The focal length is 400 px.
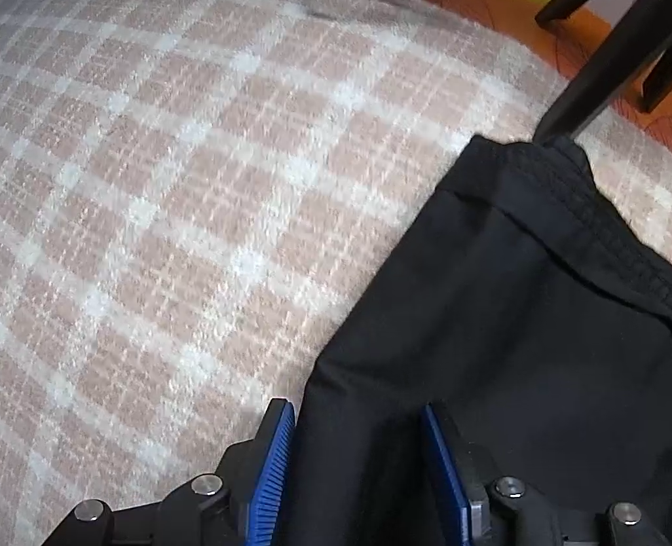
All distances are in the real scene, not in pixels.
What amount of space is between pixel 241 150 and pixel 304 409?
82 mm

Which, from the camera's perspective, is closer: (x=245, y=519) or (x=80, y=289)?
(x=245, y=519)

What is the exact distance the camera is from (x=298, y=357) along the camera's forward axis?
0.115 metres

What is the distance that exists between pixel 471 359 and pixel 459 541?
0.194ft

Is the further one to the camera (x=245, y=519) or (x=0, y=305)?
(x=0, y=305)

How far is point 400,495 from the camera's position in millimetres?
102

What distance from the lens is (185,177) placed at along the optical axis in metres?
0.126

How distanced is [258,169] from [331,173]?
2.3cm

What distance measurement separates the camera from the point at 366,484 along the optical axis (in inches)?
4.06

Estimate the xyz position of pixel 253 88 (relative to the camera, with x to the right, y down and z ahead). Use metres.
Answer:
(-0.029, -0.065, 0.132)

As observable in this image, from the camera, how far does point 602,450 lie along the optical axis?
10.3cm

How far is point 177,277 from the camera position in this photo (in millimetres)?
119

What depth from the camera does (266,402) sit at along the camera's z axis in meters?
0.113

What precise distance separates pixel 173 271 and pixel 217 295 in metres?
0.017

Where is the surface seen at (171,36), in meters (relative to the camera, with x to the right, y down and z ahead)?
(-0.069, -0.099, 0.140)

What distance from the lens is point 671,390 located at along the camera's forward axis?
0.107 m

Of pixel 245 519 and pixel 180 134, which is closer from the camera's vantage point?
pixel 245 519
